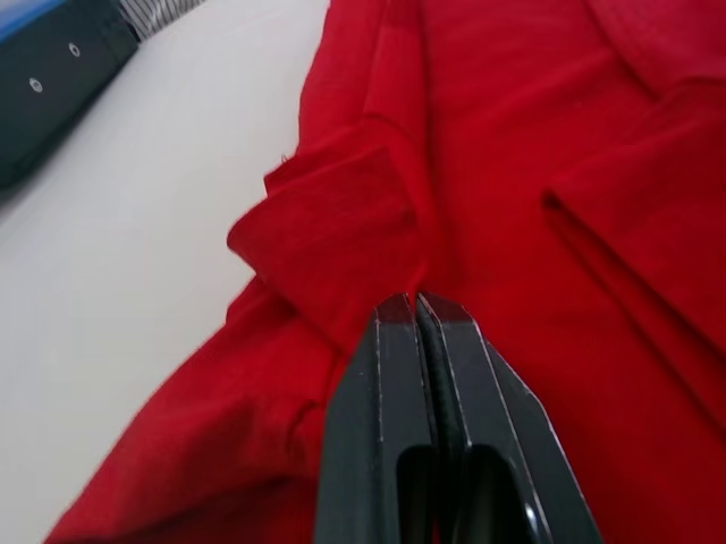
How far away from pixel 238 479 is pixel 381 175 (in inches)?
3.37

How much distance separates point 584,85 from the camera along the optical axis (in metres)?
0.149

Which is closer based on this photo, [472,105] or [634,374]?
[634,374]

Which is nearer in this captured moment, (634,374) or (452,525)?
(452,525)

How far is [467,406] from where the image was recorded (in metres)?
0.062

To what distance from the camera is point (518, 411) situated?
0.063 meters

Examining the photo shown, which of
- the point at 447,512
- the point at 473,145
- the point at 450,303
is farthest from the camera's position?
the point at 473,145

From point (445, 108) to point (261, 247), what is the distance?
0.099 metres

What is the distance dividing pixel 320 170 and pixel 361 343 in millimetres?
72

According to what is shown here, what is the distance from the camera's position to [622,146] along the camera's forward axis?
0.385 ft

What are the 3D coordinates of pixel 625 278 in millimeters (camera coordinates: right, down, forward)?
(57, 2, 97)

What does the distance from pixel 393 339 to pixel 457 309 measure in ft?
0.053

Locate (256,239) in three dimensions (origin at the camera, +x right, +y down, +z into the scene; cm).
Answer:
(-2.8, -0.8, 11.6)

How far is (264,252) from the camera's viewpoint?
114 mm

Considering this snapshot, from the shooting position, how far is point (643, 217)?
0.332 ft

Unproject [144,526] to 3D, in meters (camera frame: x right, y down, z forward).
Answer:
(-0.044, 0.051, 0.088)

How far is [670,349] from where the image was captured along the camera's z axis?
8.6 cm

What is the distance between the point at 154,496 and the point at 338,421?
0.160 feet

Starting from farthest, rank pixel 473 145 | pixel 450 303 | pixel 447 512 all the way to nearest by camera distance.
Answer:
pixel 473 145
pixel 450 303
pixel 447 512

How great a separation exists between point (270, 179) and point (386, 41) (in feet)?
0.309

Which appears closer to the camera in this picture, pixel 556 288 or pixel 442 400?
pixel 442 400

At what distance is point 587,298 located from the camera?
0.329 feet

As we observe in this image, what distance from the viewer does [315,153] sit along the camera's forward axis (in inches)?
5.57
